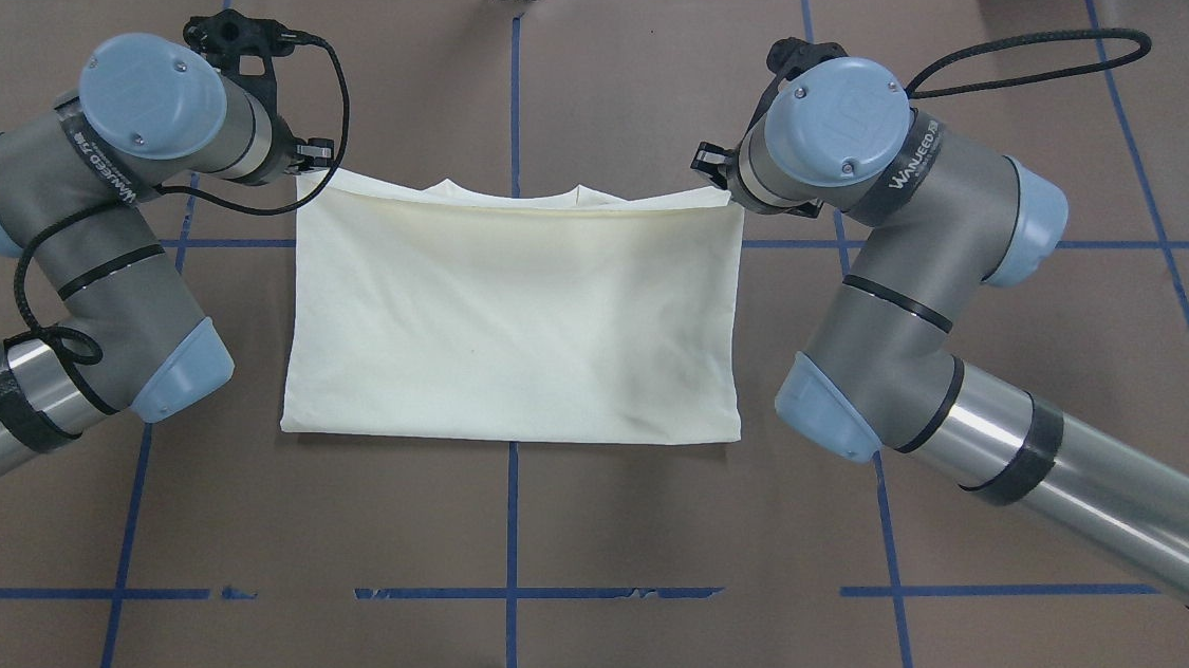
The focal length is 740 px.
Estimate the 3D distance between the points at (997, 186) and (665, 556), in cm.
47.4
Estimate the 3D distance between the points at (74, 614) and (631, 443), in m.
0.59
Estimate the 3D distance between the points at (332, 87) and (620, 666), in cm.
78.6
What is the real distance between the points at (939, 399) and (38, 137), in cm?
60.2
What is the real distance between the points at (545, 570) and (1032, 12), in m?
1.01
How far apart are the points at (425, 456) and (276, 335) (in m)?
0.23
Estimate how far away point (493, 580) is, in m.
0.76
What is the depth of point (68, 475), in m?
0.79
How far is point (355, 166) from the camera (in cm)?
93.6
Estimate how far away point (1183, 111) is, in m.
0.97
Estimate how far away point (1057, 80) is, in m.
0.98
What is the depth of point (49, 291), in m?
0.86
